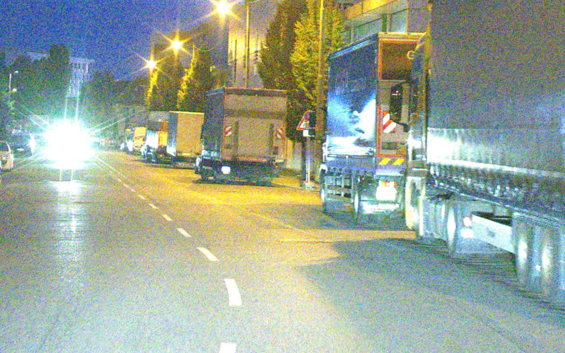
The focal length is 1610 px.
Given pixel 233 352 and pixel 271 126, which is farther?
pixel 271 126

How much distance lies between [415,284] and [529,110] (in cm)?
233

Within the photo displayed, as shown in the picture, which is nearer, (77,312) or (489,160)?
(77,312)

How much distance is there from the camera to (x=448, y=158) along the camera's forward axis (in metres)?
24.6

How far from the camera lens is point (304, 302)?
15910 mm

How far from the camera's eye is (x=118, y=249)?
23249 millimetres

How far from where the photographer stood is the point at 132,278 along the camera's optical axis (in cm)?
1811

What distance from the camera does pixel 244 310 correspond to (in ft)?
49.1

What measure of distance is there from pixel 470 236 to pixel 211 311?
28.0 feet

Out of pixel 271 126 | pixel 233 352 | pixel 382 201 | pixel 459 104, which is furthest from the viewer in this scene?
pixel 271 126

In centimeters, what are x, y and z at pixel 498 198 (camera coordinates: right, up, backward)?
(267, -27, -1999)

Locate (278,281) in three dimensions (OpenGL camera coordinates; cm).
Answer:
(-5, -118, -1822)

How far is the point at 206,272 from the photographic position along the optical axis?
1910 centimetres

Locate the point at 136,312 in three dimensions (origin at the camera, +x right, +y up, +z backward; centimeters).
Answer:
(-134, -123, -1473)

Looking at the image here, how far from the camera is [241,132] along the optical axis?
6465 cm

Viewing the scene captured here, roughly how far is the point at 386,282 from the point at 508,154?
2.26 m

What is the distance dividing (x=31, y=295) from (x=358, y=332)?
4.10 meters

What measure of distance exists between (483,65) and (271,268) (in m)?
4.10

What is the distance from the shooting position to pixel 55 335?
13067 millimetres

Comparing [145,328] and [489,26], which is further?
[489,26]

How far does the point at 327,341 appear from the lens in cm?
1280

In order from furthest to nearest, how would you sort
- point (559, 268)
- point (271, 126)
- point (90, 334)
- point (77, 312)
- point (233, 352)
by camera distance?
point (271, 126), point (559, 268), point (77, 312), point (90, 334), point (233, 352)

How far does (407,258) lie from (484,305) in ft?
20.9
